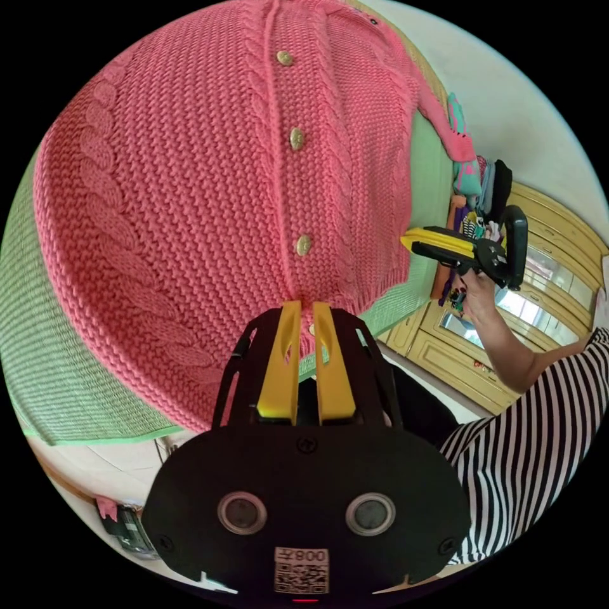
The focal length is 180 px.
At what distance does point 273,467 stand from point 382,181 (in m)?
0.271

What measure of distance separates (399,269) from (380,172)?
17.0cm

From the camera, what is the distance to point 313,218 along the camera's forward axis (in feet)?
0.473

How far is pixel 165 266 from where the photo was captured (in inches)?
3.67

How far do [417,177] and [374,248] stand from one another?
0.228 m

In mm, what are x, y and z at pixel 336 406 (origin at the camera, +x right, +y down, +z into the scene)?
(12, 38, 64)

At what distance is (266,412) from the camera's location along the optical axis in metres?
0.062

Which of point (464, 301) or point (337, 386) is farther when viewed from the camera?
point (464, 301)

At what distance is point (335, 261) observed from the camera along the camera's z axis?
6.90 inches

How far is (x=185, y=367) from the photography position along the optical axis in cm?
11.7

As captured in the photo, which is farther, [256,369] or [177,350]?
[177,350]

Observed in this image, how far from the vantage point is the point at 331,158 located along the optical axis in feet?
0.407

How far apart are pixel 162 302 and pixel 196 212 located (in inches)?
2.54

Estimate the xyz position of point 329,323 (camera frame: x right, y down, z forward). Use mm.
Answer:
(13, 7, 105)

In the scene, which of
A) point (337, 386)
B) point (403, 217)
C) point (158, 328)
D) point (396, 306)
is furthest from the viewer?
point (396, 306)

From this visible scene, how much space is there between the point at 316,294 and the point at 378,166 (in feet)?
0.566

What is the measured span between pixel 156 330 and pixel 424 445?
159mm

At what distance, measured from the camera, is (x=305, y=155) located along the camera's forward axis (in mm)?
113

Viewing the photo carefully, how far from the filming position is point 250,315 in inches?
5.65

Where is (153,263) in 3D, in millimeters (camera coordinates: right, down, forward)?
(-98, -30, 87)

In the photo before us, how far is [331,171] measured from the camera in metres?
0.130

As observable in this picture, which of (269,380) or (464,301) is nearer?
(269,380)

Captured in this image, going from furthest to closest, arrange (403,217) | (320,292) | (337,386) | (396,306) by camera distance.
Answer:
(396,306) > (403,217) > (320,292) > (337,386)
